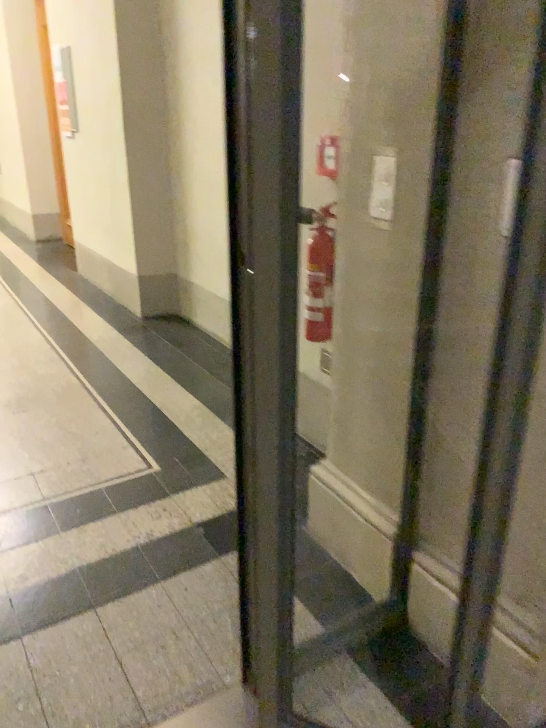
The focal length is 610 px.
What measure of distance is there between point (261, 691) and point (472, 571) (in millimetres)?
754

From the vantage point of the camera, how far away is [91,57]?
4.29 metres

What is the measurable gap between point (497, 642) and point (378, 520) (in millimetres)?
467

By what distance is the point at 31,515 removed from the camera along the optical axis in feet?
7.08

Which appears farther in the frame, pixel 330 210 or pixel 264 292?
pixel 330 210

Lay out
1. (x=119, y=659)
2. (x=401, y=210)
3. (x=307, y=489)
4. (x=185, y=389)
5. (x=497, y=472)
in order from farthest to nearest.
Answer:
(x=185, y=389)
(x=307, y=489)
(x=119, y=659)
(x=401, y=210)
(x=497, y=472)

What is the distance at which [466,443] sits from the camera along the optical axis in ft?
4.48

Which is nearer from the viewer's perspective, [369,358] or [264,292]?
[264,292]

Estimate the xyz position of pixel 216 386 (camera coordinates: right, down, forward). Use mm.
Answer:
(-297, 164, 3225)

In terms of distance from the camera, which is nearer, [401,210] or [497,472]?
[497,472]

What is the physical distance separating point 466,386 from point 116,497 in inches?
56.5

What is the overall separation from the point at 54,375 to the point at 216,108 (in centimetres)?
176

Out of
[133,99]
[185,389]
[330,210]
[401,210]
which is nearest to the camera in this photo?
[401,210]

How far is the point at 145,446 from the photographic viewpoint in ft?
8.64

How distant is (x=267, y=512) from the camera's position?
1.17m

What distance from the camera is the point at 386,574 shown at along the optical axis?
1.71 meters

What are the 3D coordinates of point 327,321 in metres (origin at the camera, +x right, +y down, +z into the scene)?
(0.21, -0.13, 2.27)

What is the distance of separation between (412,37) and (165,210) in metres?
2.99

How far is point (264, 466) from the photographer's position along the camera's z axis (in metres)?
1.15

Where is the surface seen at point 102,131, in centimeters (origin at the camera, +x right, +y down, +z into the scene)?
(-124, -164, 441)

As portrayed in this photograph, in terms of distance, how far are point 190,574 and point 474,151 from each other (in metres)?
1.44

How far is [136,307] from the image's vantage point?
4.46 metres

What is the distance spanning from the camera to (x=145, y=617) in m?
1.71
